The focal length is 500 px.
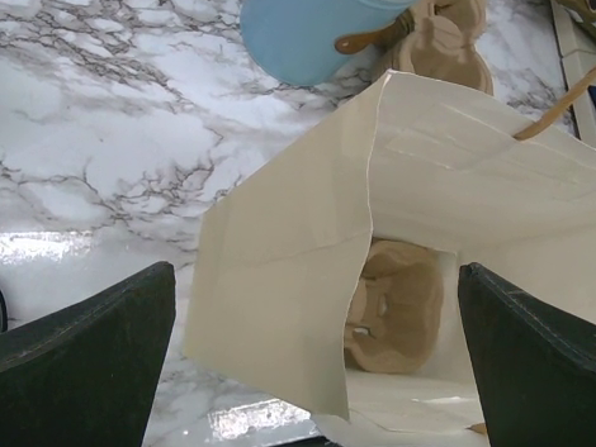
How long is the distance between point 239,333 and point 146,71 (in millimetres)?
266

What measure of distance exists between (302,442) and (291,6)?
344mm

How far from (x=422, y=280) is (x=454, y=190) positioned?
18.1 cm

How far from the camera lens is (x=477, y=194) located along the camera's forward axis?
0.866 feet

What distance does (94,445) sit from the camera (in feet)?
0.343

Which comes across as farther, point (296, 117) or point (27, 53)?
point (296, 117)

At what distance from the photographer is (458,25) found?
1.528 feet

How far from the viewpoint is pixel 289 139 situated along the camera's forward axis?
1.463ft

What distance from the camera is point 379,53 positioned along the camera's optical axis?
1.631ft

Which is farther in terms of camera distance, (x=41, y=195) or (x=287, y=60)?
(x=287, y=60)

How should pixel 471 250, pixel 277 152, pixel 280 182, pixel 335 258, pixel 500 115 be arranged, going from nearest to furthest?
pixel 335 258, pixel 500 115, pixel 280 182, pixel 471 250, pixel 277 152

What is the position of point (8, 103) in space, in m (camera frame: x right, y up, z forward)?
(-0.204, 0.085, 0.362)

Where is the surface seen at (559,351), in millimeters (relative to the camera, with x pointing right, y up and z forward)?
(43, -21, 79)

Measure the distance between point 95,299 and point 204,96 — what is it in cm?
32.9

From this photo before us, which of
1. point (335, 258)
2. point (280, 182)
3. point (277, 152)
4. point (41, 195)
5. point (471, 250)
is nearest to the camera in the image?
point (335, 258)

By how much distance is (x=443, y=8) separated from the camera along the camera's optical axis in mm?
481

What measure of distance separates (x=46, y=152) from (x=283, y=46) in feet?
0.648

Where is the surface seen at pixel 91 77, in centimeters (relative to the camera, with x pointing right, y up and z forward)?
(-15.6, 11.1, 38.7)

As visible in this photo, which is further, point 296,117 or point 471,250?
point 296,117

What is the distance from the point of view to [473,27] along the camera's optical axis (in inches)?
17.81

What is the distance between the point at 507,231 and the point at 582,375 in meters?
0.275

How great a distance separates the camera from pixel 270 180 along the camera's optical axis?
0.227 metres

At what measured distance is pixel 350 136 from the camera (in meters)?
0.165
